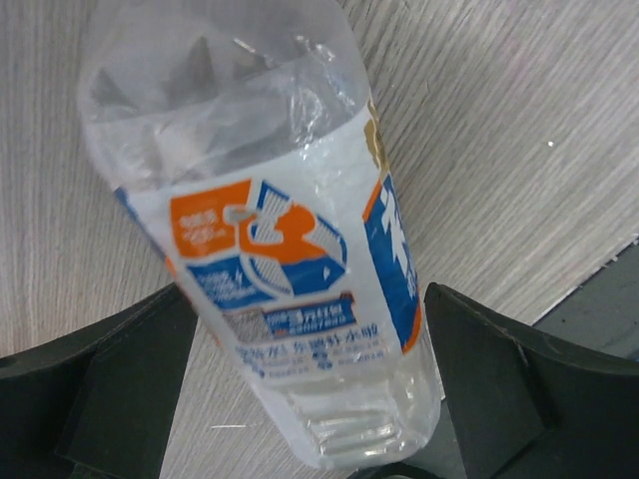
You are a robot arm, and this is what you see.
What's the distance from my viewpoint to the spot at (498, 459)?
9.1 cm.

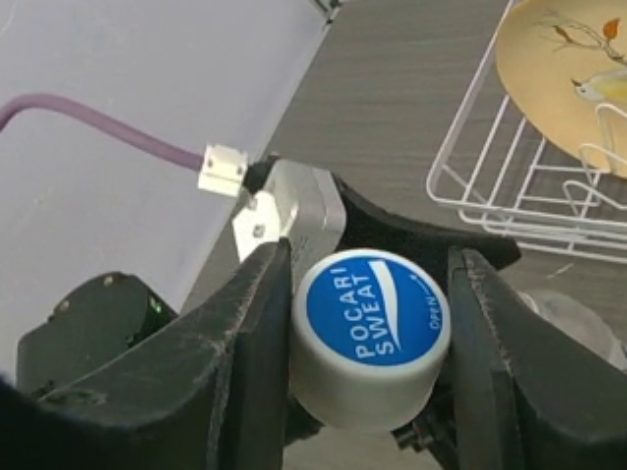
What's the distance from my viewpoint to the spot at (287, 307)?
13.4 cm.

